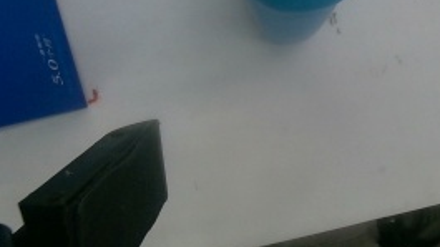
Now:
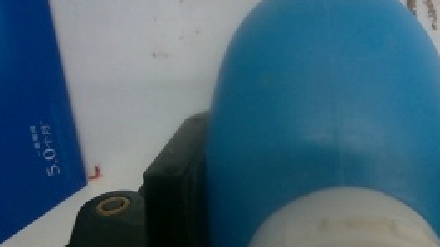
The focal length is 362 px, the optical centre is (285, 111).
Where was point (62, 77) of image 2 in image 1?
[56, 6]
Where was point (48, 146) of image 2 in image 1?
[51, 58]
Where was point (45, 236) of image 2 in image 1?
[50, 168]
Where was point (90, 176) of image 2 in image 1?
[89, 99]
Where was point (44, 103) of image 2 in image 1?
[43, 21]
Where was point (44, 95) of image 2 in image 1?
[42, 14]
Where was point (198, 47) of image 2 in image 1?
out of view
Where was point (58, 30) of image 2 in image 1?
out of view
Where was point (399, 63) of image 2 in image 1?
out of view
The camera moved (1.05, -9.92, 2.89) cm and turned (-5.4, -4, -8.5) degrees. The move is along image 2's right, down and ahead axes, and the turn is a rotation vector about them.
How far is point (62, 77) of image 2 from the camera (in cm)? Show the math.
In image 1: (56, 6)
Lens distortion: small
Without the rotation = (56, 6) rotated by (5.4, 4, 8.5) degrees = (103, -58)
Shift in y = -58 - 77 = -135 px
Pixels from centre = -58 - 111 = -169 px
Depth = (focal length * move down - pixels from centre * move ahead) / shift = (362 * (-9.92) - (-169) * 2.89) / (-135) = (-3591.04 - (-488.41)) / (-135) = -3102.63 / (-135) = 23.0 cm
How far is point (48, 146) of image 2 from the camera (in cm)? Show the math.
In image 1: (51, 58)
Lens distortion: small
Without the rotation = (51, 58) rotated by (5.4, 4, 8.5) degrees = (93, -6)
Shift in y = -6 - 146 = -152 px
Pixels from centre = -6 - 111 = -117 px
Depth = (focal length * move down - pixels from centre * move ahead) / shift = (362 * (-9.92) - (-117) * 2.89) / (-152) = (-3591.04 - (-338.13)) / (-152) = -3252.91 / (-152) = 21.4 cm
